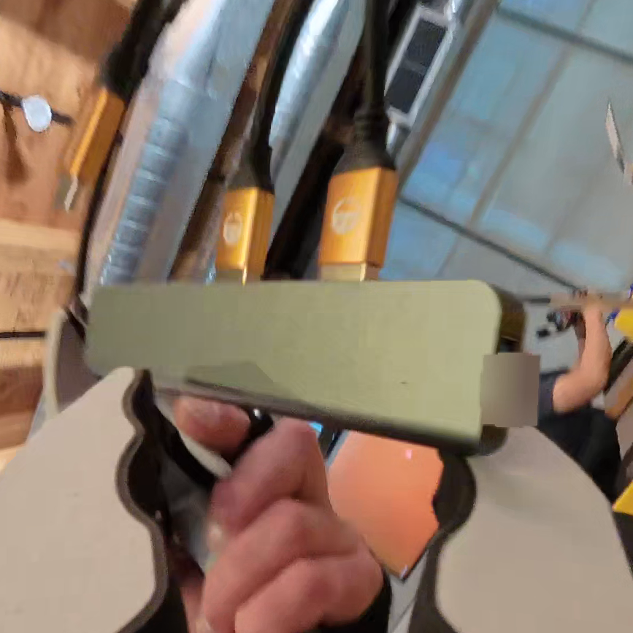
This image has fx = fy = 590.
Of the grey hub at pixel <293, 344> and the loose gold-shelled plug at pixel <90, 144>, the lower depth value goes to the grey hub.
The z-distance from the camera to point <25, 7> is 9 feet.
The distance from the camera to point <150, 88> is 10 feet.
Looking at point <555, 262> and point <34, 55>, the camera sits closer to point <34, 55>.
